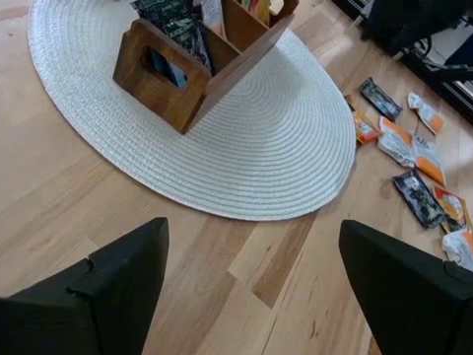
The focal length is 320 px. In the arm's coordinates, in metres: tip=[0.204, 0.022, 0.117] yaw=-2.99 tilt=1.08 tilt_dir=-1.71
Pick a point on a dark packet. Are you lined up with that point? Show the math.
Dark packet: pixel (425, 207)
Going straight down, the gripper lands at: (155, 320)
Offset right in the image ≈ 0.317 m
Offset up in the image ≈ 0.163 m
Image right, in the arm's axes = (cos(yaw), sin(yaw)) = (cos(-2.99), sin(-2.99)) = (-0.989, -0.151)
Image up, in the arm's axes = (-sin(yaw), cos(yaw)) = (0.151, -0.989)
Move = offset right × image right + offset up × image up = 0.317 × (-0.989, -0.151) + 0.163 × (0.151, -0.989) = (-0.289, -0.209) m
Goal = tip + move = (0.204, 0.022) + (-0.289, -0.209) = (-0.085, -0.187) m
Length of the move = √((-0.289)² + (-0.209)²) = 0.357 m
Lined up (within 0.02 m)? 0.357 ≥ 0.02, so no
